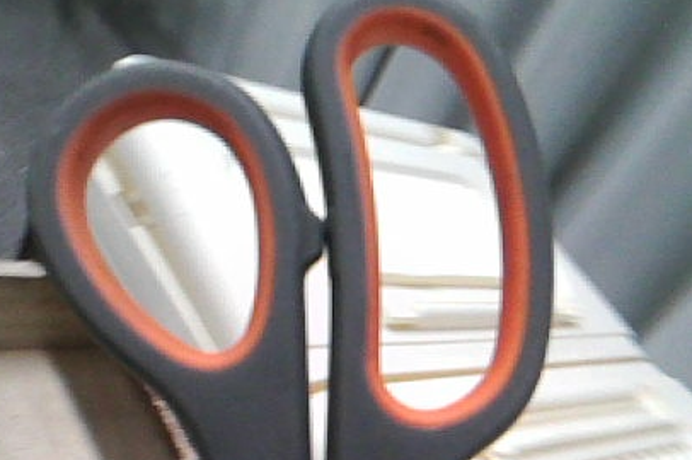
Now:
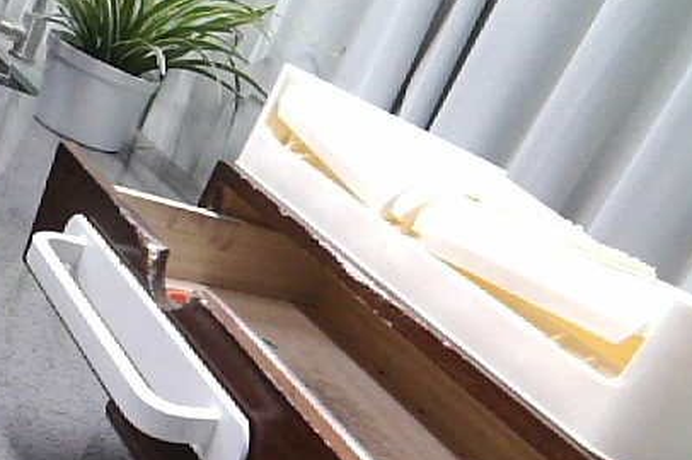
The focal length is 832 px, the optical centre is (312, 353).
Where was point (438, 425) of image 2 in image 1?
out of view
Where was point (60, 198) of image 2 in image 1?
out of view
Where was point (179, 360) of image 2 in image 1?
out of view
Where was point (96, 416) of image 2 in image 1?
out of view
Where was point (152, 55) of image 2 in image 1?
out of view
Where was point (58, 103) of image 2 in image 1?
out of view
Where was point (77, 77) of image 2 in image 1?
out of view
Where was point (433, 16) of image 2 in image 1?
out of view
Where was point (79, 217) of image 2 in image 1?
out of view
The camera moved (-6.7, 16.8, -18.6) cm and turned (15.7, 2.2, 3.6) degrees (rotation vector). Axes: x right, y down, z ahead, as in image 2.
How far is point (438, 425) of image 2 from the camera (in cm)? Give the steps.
In image 1: out of view, so can't triangulate
Estimated depth: about 53.5 cm
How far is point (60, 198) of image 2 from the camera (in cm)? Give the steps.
In image 1: out of view, so can't triangulate
Estimated depth: about 47.3 cm
